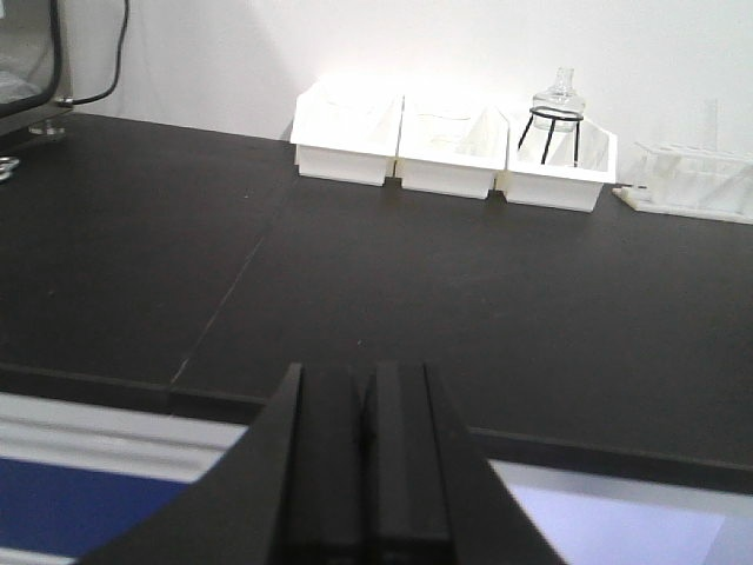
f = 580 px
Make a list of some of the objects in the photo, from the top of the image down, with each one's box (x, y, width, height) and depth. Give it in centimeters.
clear glass bottle: [533, 67, 53, 65]; 87.0 cm
white plastic bin: [291, 78, 111, 108]; 93.8 cm
white plastic bin: [395, 95, 113, 104]; 90.3 cm
black metal tripod stand: [518, 106, 66, 61]; 87.5 cm
white plastic bin: [497, 112, 121, 100]; 86.2 cm

